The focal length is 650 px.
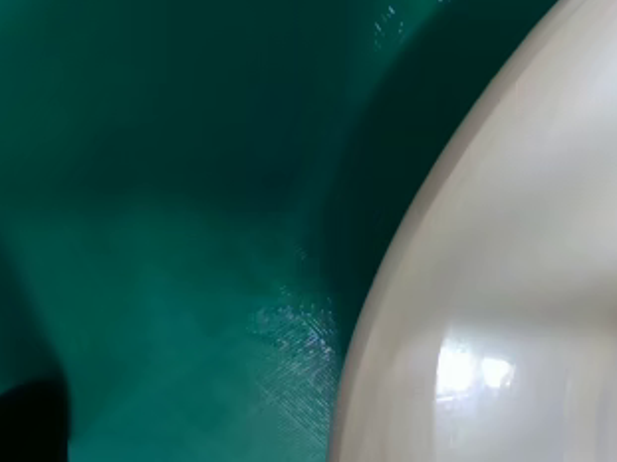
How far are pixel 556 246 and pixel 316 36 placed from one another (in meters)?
0.045

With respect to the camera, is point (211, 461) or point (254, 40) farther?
point (211, 461)

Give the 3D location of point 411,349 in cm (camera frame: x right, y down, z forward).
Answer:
(1.6, 1.8, 9.6)

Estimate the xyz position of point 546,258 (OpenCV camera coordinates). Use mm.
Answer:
(34, 4, 90)

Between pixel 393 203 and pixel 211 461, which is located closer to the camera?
pixel 393 203

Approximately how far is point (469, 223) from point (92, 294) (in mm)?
54

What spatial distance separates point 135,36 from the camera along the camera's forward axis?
0.262ft

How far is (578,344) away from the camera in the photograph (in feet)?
0.314

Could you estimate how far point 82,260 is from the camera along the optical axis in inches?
3.67

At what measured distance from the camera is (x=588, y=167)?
8.5 cm

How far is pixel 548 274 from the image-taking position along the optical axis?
9.1 centimetres

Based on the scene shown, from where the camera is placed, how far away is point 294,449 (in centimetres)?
10.6

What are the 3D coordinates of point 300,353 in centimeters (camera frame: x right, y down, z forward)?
(-0.1, 1.8, 9.8)

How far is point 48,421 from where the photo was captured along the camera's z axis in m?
0.098

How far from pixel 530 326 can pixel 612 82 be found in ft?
0.123

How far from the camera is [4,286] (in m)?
0.095

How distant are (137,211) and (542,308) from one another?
0.059 meters

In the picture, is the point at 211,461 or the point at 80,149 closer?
the point at 80,149

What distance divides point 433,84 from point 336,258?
2.8 cm

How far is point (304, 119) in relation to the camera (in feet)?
0.273
